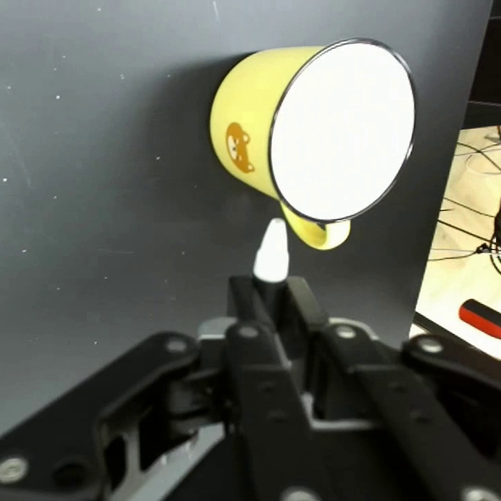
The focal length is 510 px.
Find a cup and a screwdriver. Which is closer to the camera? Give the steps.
Cup: at (313, 103), depth ≈ 25.5 cm
Screwdriver: at (492, 322), depth ≈ 51.7 cm
Depths: 25.5 < 51.7
Answer: cup
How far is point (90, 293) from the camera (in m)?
0.34
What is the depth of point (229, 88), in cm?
30.4
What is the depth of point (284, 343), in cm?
16.0
